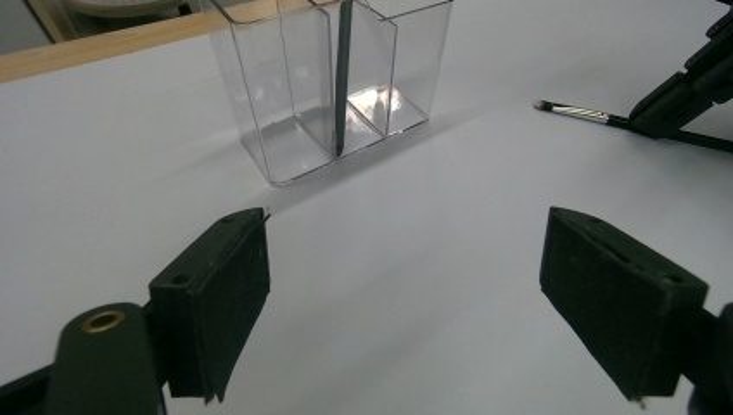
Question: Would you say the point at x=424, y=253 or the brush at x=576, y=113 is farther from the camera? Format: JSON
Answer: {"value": "brush at x=576, y=113"}

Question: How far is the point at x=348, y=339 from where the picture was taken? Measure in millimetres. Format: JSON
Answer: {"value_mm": 175}

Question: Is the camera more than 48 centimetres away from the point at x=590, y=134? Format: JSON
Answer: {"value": false}

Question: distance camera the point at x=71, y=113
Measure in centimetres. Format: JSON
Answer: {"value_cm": 27.3}

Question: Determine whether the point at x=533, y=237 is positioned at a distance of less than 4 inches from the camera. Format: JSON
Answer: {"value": false}

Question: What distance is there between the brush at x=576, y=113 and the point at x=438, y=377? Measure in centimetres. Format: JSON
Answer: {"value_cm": 23.1}

